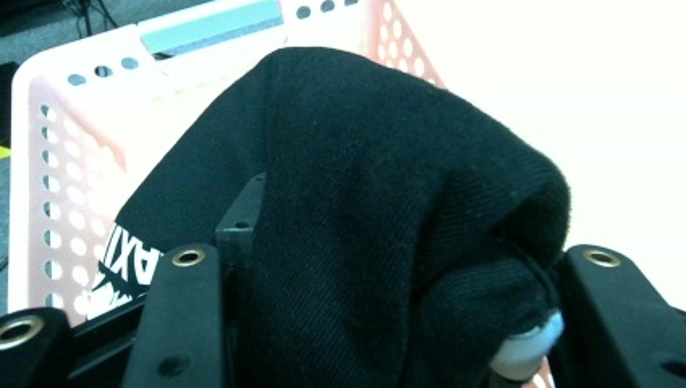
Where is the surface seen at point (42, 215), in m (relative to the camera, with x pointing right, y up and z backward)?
(-0.138, -0.010, -0.161)

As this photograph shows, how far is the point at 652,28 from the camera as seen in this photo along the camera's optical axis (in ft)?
0.93

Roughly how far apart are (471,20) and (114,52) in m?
0.27

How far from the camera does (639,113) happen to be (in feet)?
0.83

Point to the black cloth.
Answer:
(389,201)

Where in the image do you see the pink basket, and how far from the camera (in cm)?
(55, 162), 18.1 cm

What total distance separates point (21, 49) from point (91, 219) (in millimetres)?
1401

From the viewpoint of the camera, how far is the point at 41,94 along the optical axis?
186 mm

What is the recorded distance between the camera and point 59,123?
194 mm

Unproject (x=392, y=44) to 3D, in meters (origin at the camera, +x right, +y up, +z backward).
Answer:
(0.030, 0.092, -0.215)

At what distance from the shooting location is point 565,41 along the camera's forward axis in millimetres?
281

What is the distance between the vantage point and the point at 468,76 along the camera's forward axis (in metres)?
0.27

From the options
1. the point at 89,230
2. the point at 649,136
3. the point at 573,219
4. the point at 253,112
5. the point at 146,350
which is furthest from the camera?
the point at 649,136

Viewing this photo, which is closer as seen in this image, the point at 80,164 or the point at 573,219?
the point at 80,164

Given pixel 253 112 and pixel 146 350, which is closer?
pixel 146 350

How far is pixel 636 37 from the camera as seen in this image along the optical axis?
11.03 inches

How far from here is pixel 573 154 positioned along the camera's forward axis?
24.3 centimetres

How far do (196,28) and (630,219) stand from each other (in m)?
0.29

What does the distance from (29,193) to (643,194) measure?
0.35 meters
